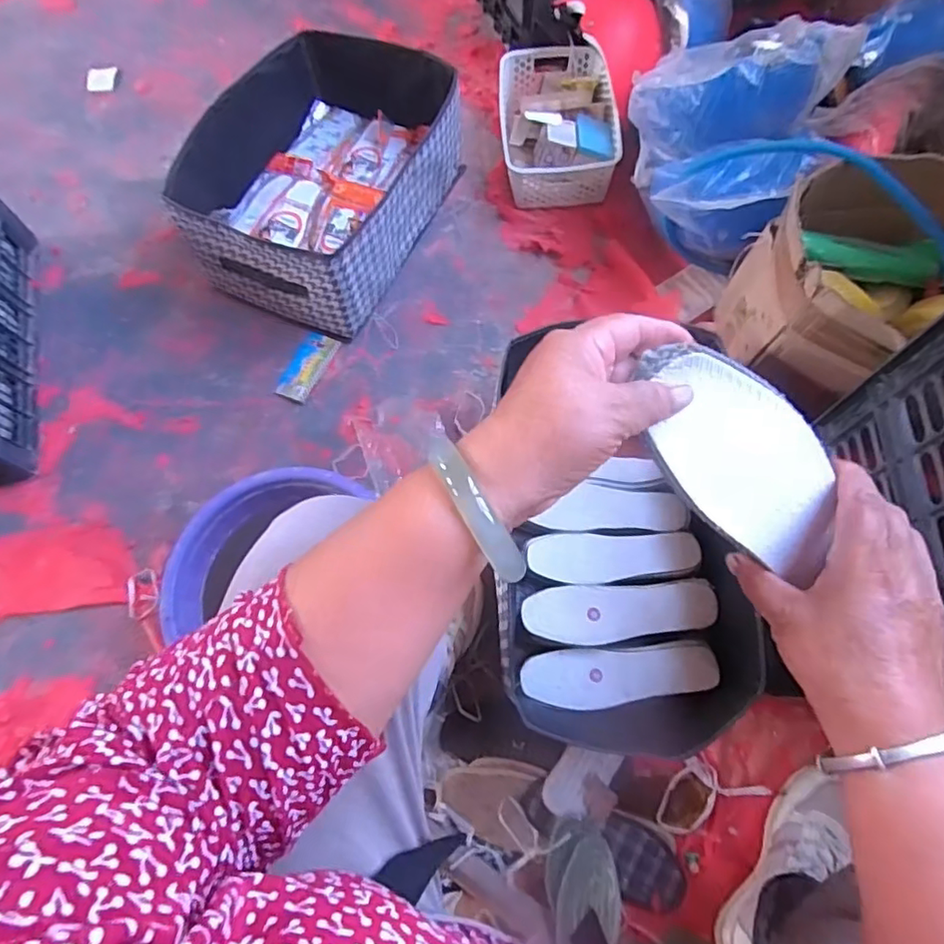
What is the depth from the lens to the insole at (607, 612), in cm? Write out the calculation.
Opposite edges: (521, 620), (717, 609)
Actual size parallel to the image plane ≈ 23.9 cm
Size in the image = √((717 - 521)² + (620 - 609)²) = 196 px
Focal length ≈ 580 px
Distance from the camera = focal length × actual size / size in the image = 580 × 23.9 / 196 = 70.7 cm
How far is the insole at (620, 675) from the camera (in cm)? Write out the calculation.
Opposite edges: (520, 684), (718, 669)
Actual size parallel to the image plane ≈ 23.7 cm
Size in the image = √((718 - 520)² + (684 - 669)²) = 199 px
Distance from the camera = focal length × actual size / size in the image = 580 × 23.7 / 199 = 69.1 cm
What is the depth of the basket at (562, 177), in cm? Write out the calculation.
Opposite edges: (560, 47), (560, 208)
Actual size parallel to the image plane ≈ 29.0 cm
Size in the image = 208 - 47 = 161 px
Distance from the camera = focal length × actual size / size in the image = 580 × 29.0 / 161 = 104.5 cm
